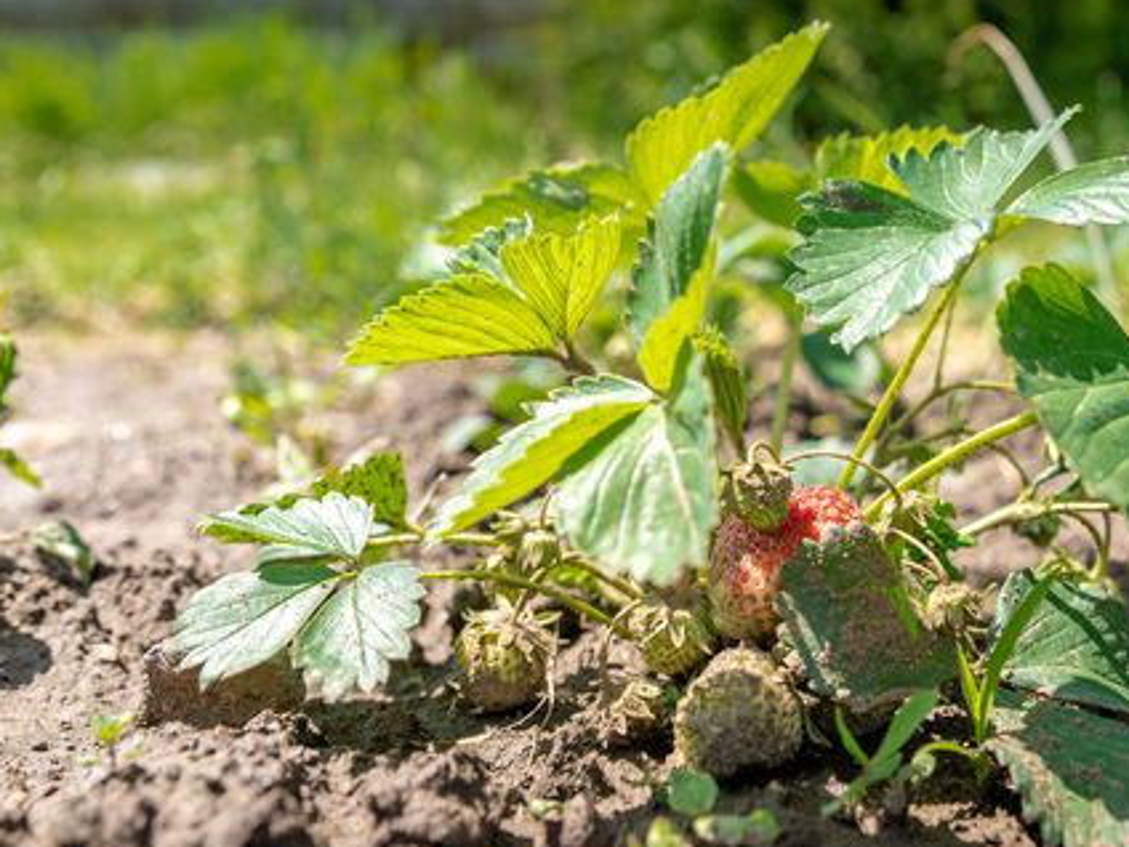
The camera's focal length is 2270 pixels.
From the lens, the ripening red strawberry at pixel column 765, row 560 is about 0.418 m away.
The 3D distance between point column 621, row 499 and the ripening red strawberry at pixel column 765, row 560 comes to 0.051 m.
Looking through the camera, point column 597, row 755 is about 0.425 m away.
